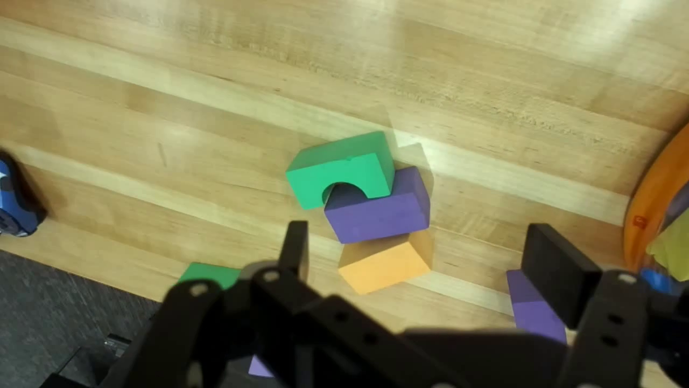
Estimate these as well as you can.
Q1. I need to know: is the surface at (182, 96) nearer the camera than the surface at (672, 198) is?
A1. no

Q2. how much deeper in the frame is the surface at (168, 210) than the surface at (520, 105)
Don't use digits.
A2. fourteen centimetres

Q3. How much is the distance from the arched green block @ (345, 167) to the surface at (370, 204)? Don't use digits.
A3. three centimetres

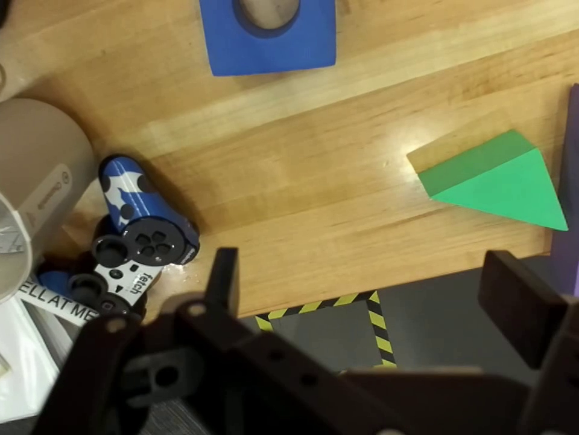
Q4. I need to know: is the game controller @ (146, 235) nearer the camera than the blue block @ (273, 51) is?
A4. no

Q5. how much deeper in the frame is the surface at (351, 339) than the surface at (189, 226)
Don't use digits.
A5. one hundred forty-six centimetres

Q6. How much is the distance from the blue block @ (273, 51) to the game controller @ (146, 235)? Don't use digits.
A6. sixteen centimetres

